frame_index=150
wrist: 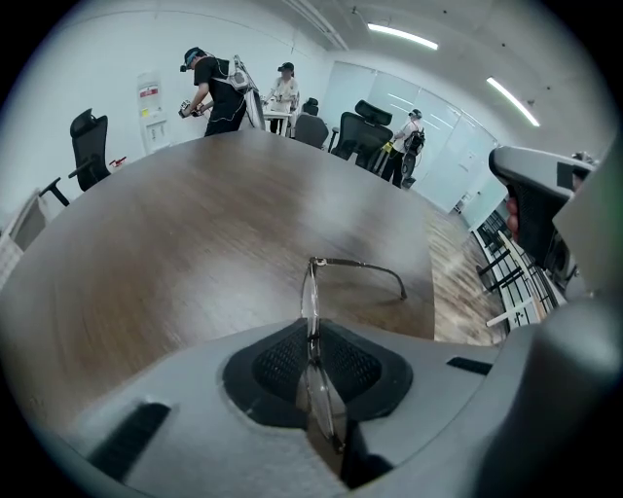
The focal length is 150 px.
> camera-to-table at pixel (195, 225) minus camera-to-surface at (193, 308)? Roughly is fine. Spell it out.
Six centimetres.
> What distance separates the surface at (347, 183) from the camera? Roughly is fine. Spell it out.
Thirty-seven centimetres.
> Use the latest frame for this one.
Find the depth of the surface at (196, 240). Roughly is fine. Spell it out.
Sixteen centimetres.
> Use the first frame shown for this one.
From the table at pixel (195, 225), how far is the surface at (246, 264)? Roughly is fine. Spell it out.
Ten centimetres.
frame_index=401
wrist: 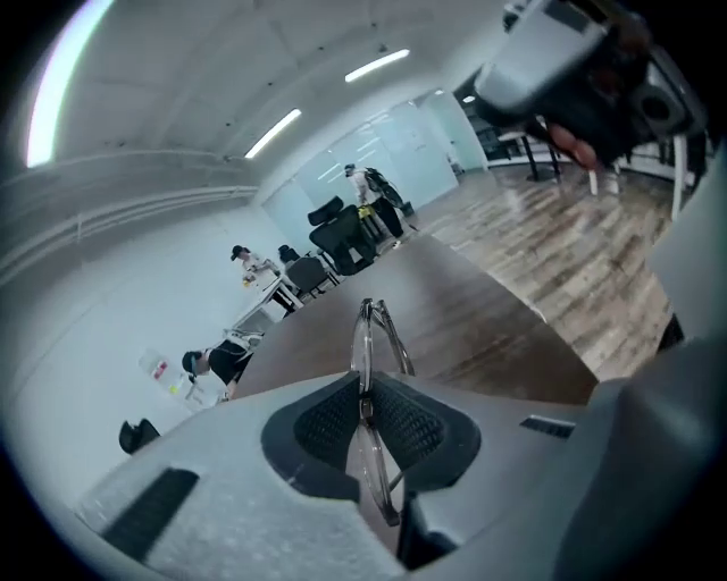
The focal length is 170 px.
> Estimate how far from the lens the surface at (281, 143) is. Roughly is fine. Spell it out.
Three hundred four centimetres.
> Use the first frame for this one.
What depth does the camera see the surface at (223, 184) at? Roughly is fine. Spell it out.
Twenty-four centimetres.
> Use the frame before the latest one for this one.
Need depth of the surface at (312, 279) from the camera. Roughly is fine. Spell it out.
Sixteen centimetres.
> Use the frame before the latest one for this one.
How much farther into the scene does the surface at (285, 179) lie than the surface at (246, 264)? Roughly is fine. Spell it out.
Fourteen centimetres.
